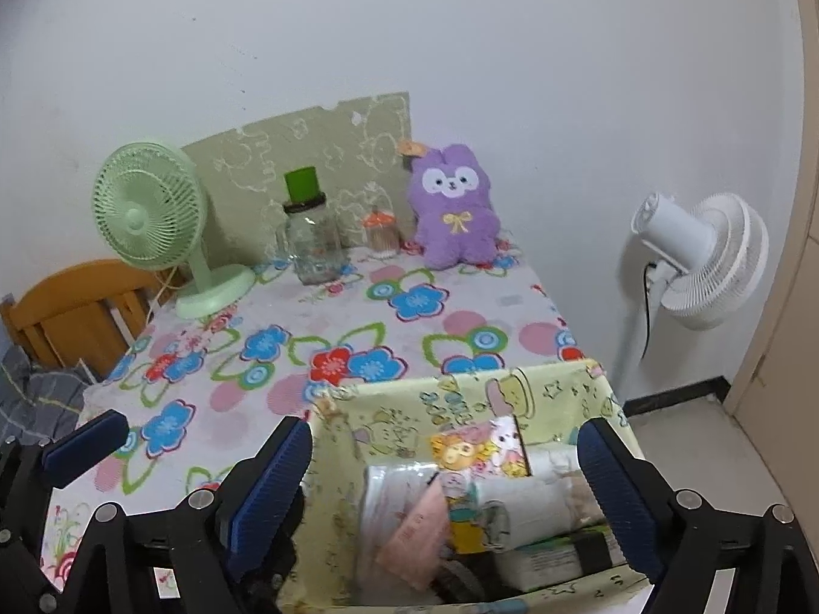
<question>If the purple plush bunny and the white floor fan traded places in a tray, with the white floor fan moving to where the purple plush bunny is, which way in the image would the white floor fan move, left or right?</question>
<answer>left</answer>
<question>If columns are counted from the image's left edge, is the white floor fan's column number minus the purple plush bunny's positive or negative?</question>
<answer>positive</answer>
